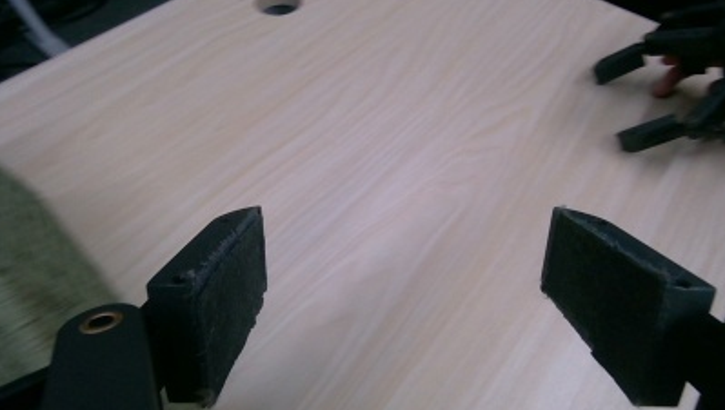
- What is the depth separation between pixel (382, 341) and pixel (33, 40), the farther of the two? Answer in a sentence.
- Pixel (33, 40) is farther by 1132 mm.
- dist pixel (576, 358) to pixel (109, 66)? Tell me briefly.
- Somewhere around 442 mm.
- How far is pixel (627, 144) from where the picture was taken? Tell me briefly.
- Approximately 310 mm.
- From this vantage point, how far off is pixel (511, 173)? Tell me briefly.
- 308 mm from the camera.
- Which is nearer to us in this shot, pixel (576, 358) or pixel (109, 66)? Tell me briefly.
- Pixel (576, 358), by the look of it.
